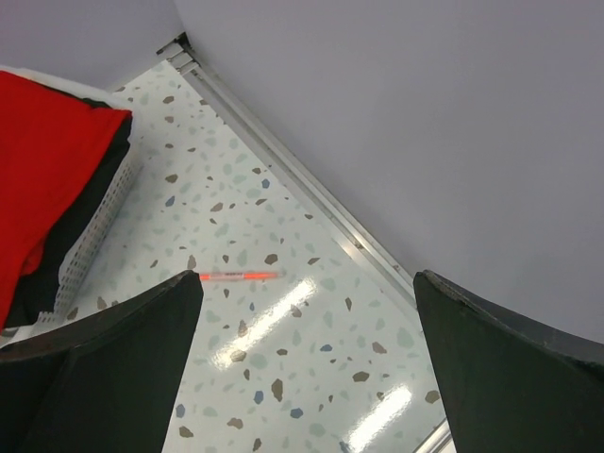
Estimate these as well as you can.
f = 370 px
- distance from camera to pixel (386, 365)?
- 478 mm
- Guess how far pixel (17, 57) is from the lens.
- 522 mm
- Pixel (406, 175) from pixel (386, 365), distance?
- 249 mm
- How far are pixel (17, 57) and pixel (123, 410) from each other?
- 641 mm
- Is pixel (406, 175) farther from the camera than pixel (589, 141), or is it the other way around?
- pixel (406, 175)
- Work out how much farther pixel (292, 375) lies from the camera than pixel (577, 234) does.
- 212 mm
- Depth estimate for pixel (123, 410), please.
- 89 mm
